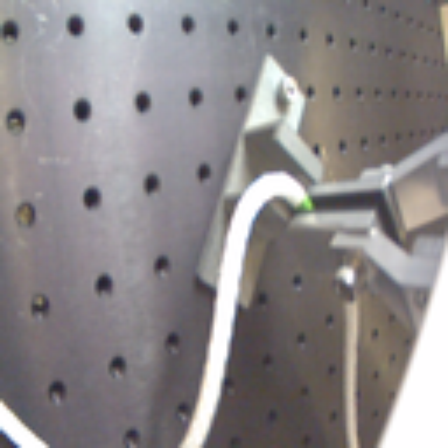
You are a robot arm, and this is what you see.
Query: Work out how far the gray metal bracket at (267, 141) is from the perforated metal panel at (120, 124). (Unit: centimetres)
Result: 6.0
